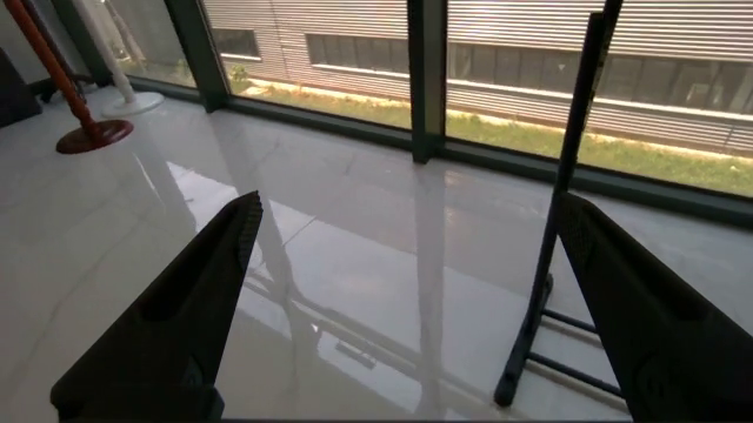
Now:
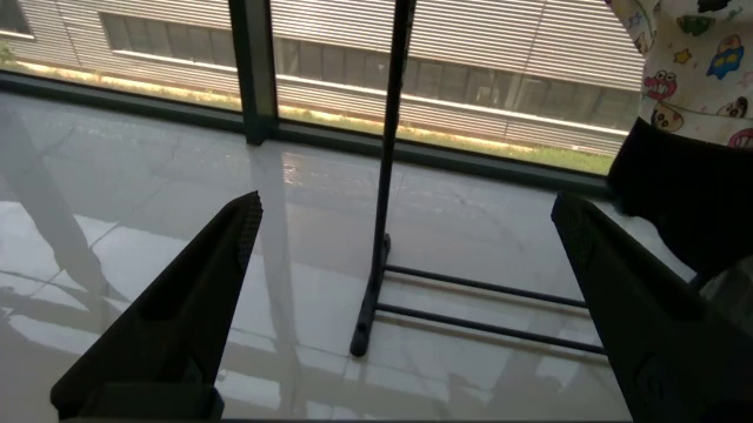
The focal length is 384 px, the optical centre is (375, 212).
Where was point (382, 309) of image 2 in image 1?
[535, 360]
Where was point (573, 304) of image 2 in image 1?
out of view
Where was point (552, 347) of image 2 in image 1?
out of view
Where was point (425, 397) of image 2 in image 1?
out of view
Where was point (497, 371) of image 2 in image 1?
out of view
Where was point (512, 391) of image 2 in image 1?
out of view
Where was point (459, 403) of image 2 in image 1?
out of view
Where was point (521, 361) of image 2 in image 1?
out of view
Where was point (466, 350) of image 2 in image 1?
out of view
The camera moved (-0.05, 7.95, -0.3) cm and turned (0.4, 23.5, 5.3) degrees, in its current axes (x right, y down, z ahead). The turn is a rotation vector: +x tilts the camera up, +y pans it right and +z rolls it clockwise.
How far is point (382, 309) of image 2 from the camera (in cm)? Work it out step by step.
In image 1: (535, 360)
Lens distortion: small
Corrected for the turn = (535, 360) rotated by (-0.4, -23.5, -5.3) degrees = (381, 343)
Shift in y = 343 − 309 = 34 px
Pixels from centre = 343 − 212 = 131 px
Depth = (focal length × move down − pixels from centre × move ahead) / shift = (384 × 7.95 − 131 × (-0.3)) / 34 = (3052.8 − (-39.3)) / 34 = 3092.1 / 34 = 90.9 cm
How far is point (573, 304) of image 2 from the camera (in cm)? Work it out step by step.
In image 1: out of view, so can't triangulate
Estimated depth ≈ 97.8 cm
